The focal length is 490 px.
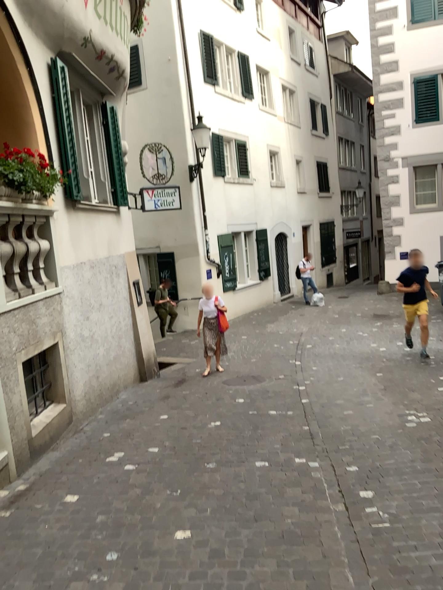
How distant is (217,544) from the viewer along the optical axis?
2932 millimetres

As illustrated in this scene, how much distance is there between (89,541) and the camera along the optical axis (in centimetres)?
301

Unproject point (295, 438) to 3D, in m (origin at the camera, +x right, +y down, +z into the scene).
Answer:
(0.70, 1.39, 4.76)

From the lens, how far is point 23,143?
196 inches

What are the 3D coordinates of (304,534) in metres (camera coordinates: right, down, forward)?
(0.50, 1.46, 2.99)

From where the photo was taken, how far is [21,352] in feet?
14.5

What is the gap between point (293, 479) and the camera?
3.82 meters

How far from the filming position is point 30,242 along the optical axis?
4.70m

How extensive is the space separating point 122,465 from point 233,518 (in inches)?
54.0

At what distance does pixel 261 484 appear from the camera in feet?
12.4

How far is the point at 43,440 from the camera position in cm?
484

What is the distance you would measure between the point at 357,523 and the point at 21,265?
3.54 metres

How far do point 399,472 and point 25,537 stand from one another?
268cm

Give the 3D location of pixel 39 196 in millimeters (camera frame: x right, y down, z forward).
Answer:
(-1721, -916, 4641)

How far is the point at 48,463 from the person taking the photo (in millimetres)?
4367
